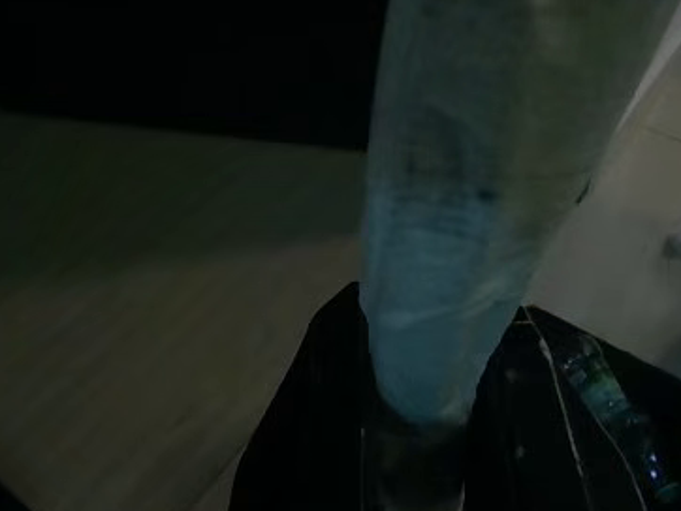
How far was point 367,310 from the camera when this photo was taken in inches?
2.74

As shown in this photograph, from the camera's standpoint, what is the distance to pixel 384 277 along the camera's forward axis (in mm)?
64

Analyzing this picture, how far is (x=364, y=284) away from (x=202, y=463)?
0.793 m

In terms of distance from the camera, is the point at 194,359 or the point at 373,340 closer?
the point at 373,340

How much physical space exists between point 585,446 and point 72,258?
3.193 feet

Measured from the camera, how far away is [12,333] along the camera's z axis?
911 mm

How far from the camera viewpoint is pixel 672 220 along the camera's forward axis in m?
0.965

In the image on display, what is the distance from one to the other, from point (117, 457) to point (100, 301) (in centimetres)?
20.1

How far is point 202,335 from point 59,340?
6.73 inches

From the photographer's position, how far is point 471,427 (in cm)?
7.8

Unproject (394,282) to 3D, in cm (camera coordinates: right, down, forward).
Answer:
(0.5, 0.2, 6.4)

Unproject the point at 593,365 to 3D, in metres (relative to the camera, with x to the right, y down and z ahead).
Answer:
(0.278, 0.121, 0.813)

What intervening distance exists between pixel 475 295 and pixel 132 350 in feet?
2.864

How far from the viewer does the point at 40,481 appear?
0.816 meters

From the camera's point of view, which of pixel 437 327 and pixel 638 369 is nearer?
pixel 437 327

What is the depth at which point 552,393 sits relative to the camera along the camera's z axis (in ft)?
0.242

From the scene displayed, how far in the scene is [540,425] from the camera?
7.1 centimetres

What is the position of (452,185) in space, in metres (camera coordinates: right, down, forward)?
(0.009, -0.005, 0.058)

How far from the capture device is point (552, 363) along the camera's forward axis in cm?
7.8

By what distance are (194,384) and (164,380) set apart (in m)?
0.036

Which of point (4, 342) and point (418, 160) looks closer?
point (418, 160)
